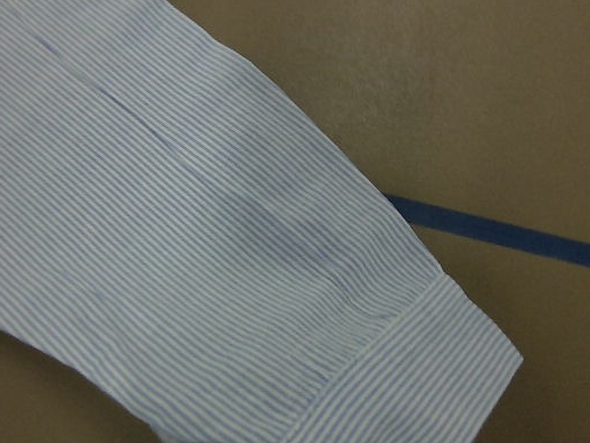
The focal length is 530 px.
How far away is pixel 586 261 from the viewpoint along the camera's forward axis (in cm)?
21.8

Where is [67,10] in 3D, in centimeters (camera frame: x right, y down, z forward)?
(-10.2, -9.4, 23.6)

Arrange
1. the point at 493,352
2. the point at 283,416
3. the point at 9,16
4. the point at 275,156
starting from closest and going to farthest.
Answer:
the point at 283,416
the point at 493,352
the point at 275,156
the point at 9,16

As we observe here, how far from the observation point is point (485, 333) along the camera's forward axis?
186 millimetres

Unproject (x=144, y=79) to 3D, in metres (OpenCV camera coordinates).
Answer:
(-0.065, -0.061, 0.227)

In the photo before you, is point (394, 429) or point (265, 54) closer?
point (394, 429)

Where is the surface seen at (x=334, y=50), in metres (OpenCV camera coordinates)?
(0.018, -0.077, 0.236)

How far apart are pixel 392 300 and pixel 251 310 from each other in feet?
0.170

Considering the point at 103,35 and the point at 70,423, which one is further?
the point at 103,35

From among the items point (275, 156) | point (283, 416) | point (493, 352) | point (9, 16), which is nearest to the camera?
point (283, 416)

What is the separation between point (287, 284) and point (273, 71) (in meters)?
0.097

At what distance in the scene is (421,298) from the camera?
192mm

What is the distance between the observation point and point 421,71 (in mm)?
235

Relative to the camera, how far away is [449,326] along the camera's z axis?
0.605 feet

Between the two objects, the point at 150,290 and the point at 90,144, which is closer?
the point at 150,290

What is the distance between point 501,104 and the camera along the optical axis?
0.763 ft

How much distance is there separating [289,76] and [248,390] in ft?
0.442

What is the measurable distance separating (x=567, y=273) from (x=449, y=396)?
85 millimetres

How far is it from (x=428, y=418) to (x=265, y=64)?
15.8 centimetres

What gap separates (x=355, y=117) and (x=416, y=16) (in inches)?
2.29

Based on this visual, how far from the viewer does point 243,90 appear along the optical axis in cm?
22.2

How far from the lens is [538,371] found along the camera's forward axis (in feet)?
0.683

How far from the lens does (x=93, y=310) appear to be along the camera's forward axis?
0.623 feet
